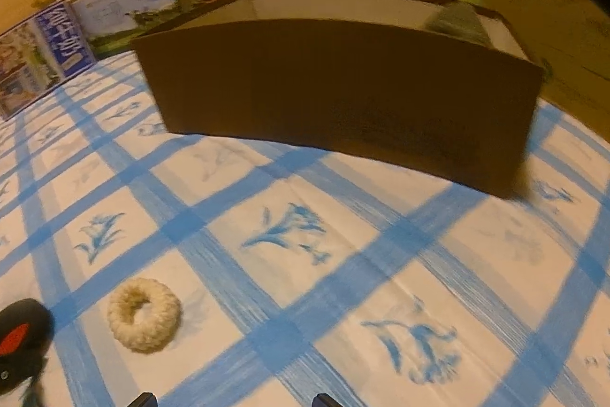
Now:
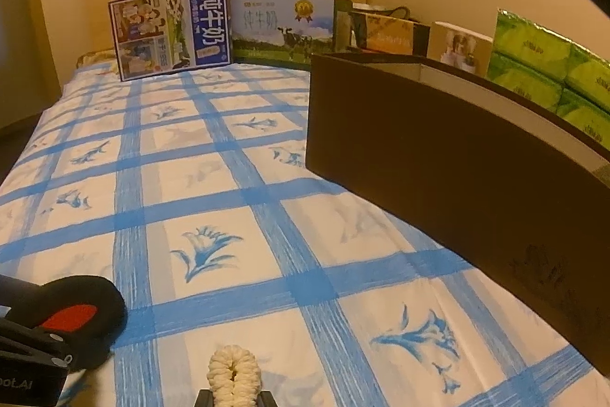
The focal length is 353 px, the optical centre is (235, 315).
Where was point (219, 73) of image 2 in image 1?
[87, 76]
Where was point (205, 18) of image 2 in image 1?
[57, 33]
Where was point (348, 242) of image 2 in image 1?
[210, 178]
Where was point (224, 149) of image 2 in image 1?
[99, 146]
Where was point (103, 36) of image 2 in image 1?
out of view
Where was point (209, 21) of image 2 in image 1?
[62, 35]
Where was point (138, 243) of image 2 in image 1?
[49, 253]
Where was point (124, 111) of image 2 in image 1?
[14, 148]
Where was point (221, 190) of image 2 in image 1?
[102, 181]
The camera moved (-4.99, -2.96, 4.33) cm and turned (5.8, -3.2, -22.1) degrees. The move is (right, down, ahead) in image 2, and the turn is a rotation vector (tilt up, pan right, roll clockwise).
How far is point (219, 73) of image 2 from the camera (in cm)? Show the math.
Same point in image 1: (87, 76)
Lens distortion: too large to triangulate
Depth ≈ 64.9 cm
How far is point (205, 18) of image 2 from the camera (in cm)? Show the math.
Same point in image 1: (57, 33)
Lens distortion: too large to triangulate
Depth ≈ 61.0 cm
